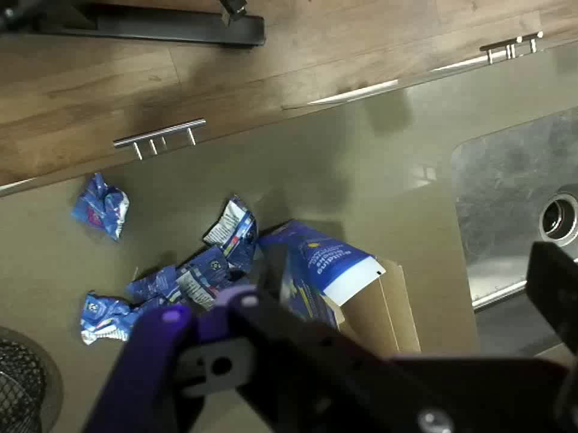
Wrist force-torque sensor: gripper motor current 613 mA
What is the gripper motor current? 613 mA
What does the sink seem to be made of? stainless steel
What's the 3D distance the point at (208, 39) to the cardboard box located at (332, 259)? 1.177m
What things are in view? blue packets, open box, sink, counter, cabinet handles, mesh basket
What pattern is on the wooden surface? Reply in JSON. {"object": "wooden surface", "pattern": "wood grain"}
